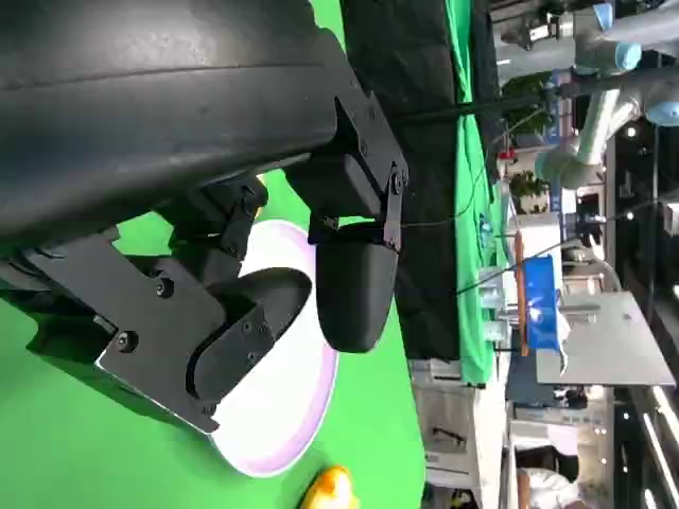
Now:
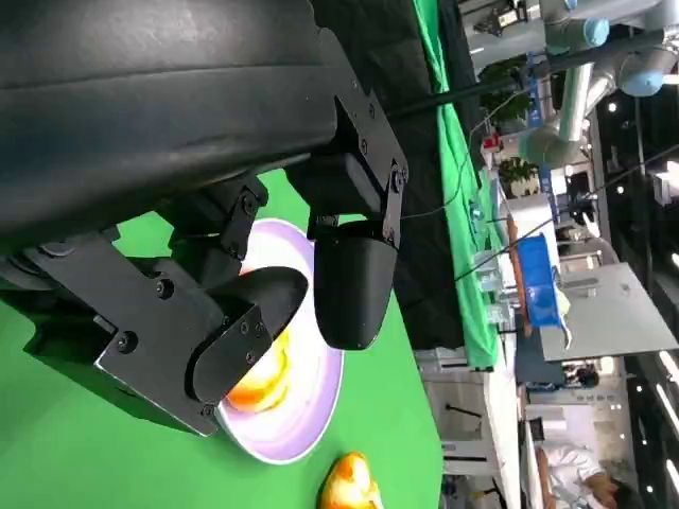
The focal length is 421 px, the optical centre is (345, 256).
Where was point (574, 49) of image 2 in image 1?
[602, 71]
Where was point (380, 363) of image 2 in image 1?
[373, 373]
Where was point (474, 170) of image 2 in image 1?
[488, 183]
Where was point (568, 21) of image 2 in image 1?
[600, 42]
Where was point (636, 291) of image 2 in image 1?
[636, 321]
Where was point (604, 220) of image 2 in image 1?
[610, 245]
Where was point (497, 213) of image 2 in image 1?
[505, 229]
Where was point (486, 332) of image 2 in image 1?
[482, 349]
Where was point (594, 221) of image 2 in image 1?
[600, 244]
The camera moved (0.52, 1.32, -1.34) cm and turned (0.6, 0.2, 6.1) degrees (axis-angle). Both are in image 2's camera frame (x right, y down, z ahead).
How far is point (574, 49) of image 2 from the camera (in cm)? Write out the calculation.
In image 1: (602, 71)
Lens distortion: small
With the camera's turn undone = (602, 71) rotated by (-0.6, -0.2, -6.1) degrees = (578, 51)
Parallax in x = 578 - 574 = 4 px, too small to triangulate
Depth by eye ≈ 125.8 cm
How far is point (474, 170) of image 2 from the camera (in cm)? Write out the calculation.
In image 1: (488, 183)
Lens distortion: small
With the camera's turn undone = (488, 183) rotated by (-0.6, -0.2, -6.1) degrees = (478, 173)
Parallax in x = 478 - 474 = 4 px, too small to triangulate
Depth by eye ≈ 117.1 cm
